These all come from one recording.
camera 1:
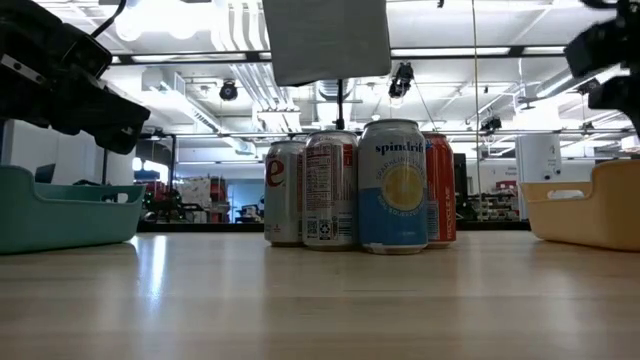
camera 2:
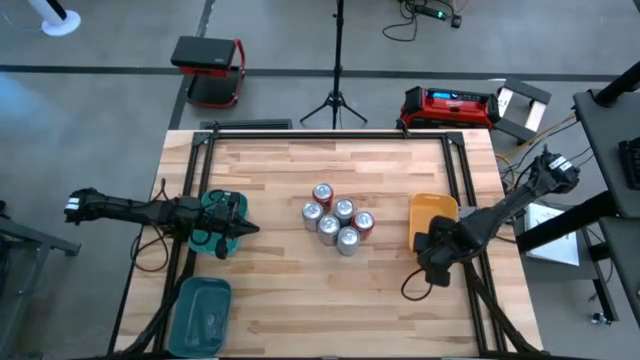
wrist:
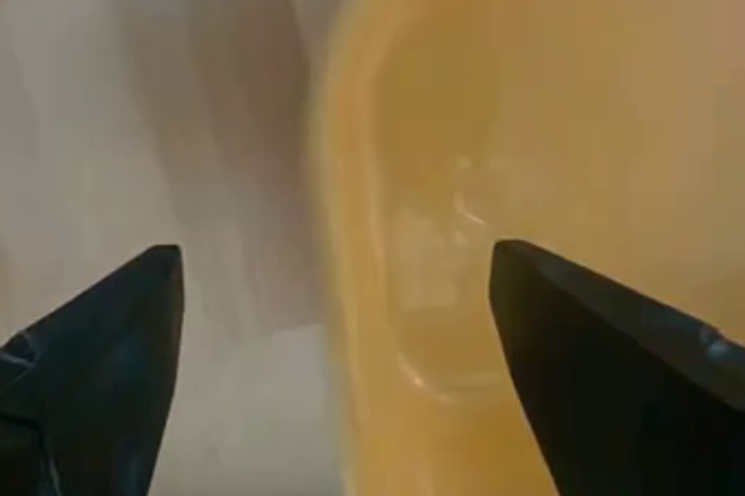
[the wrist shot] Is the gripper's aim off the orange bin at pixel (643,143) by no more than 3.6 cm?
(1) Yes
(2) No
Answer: 2
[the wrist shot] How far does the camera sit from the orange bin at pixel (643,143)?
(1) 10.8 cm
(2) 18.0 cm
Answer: 2
